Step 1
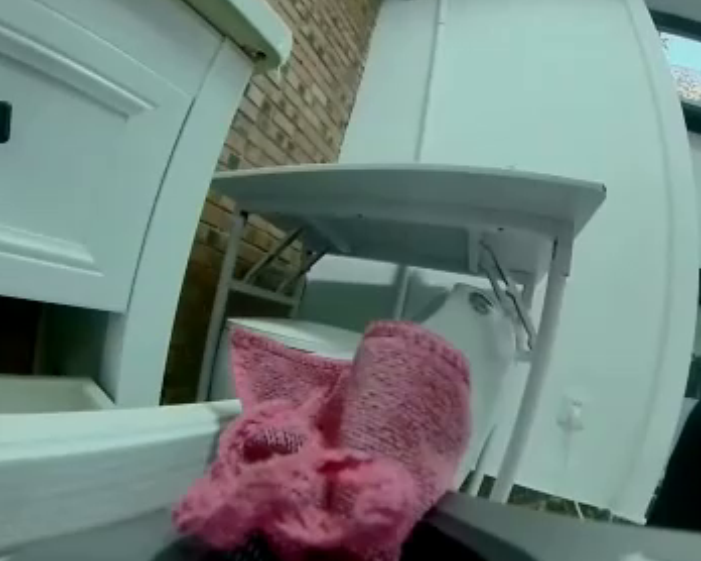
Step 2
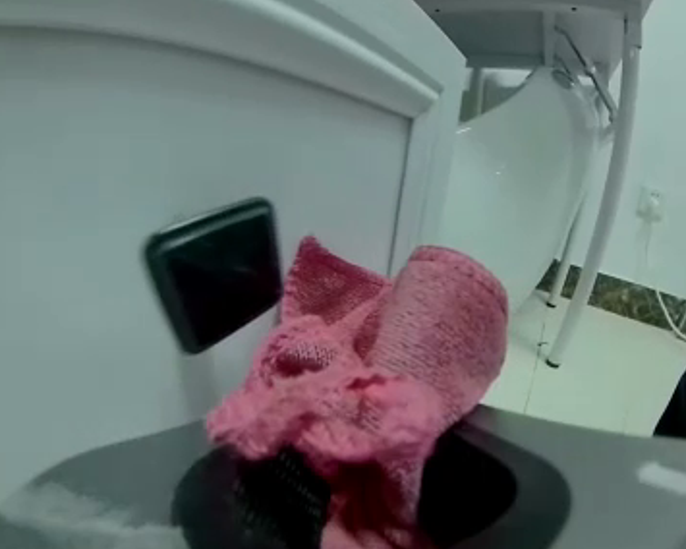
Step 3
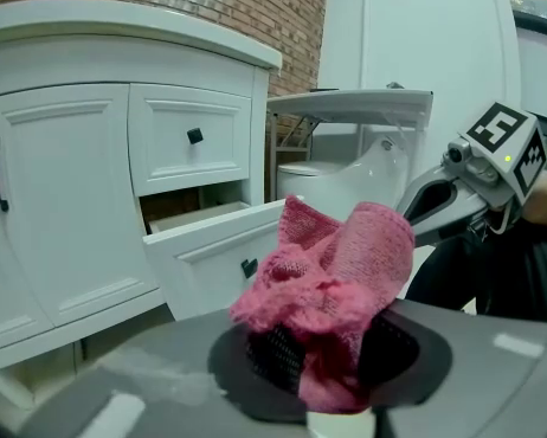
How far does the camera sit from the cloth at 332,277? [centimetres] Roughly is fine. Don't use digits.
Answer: Seven centimetres.
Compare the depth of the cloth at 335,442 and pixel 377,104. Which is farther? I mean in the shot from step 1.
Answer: Pixel 377,104.
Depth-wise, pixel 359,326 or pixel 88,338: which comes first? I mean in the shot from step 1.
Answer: Pixel 88,338.
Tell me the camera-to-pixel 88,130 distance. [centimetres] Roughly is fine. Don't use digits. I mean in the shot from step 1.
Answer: Nineteen centimetres.
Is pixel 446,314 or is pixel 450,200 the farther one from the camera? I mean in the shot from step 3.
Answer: Pixel 450,200.
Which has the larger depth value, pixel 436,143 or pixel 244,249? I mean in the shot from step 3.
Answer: Pixel 436,143.
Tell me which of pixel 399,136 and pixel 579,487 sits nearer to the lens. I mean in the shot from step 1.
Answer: Pixel 579,487.
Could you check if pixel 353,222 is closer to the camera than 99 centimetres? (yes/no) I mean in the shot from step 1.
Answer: Yes.
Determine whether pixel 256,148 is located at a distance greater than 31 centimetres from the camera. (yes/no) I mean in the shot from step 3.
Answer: Yes.
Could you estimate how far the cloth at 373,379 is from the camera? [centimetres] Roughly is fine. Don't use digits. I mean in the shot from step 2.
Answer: Seven centimetres.
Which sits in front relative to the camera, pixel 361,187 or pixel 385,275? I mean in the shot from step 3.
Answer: Pixel 385,275.
